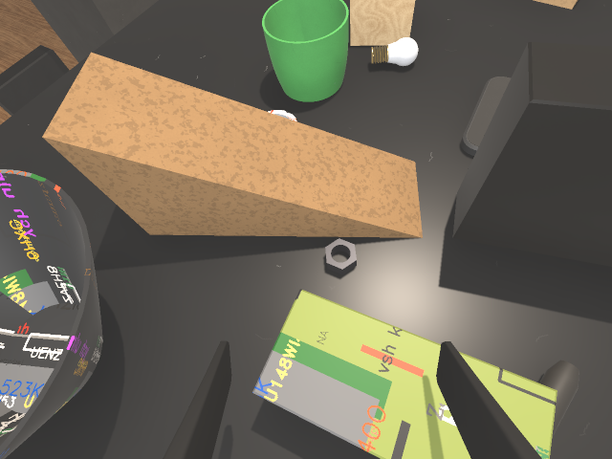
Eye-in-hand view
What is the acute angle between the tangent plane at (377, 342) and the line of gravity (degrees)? 90°.
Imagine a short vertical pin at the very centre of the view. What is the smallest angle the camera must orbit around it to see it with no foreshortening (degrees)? 61°.
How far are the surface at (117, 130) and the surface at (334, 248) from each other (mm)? 119 mm.
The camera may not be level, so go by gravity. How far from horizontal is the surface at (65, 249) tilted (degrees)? 60°.
